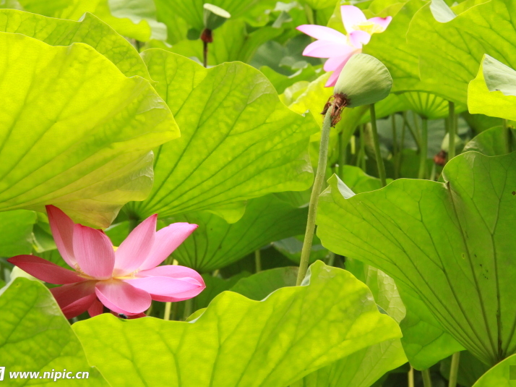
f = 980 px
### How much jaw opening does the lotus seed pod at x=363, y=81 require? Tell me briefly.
Maybe 63 millimetres.

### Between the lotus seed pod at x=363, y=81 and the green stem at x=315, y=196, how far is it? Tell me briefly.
About 136 millimetres, straight-line.

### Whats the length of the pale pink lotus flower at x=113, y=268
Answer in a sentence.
It measures roughly 200 millimetres.

